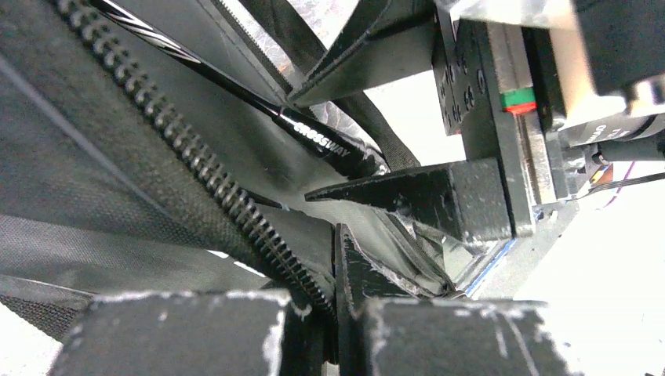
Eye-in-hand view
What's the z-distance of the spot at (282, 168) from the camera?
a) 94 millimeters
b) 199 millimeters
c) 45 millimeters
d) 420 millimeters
b)
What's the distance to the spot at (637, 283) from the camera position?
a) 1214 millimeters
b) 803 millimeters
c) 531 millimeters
c)
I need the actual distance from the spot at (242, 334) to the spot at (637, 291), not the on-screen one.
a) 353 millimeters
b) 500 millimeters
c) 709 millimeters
c)
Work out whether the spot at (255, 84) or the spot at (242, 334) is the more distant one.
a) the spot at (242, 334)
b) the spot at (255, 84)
b)
